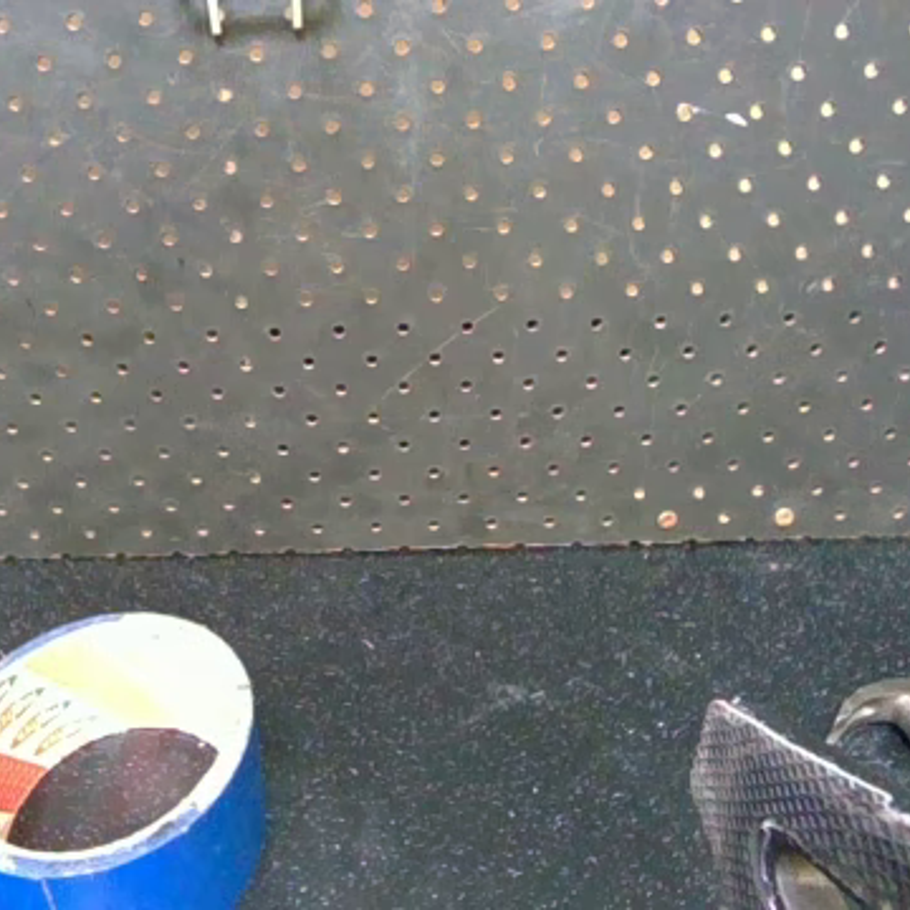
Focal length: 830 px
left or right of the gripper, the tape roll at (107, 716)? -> Easy: left.
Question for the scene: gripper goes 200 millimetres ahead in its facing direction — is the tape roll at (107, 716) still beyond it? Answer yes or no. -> No.
